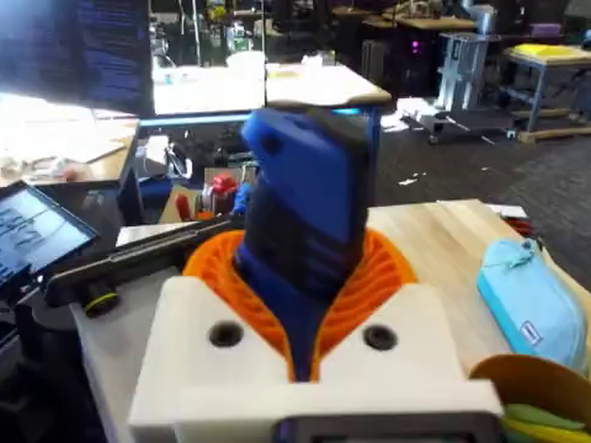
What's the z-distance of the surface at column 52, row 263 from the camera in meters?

0.76

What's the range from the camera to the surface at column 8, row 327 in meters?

0.36

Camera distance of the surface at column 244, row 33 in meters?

3.10

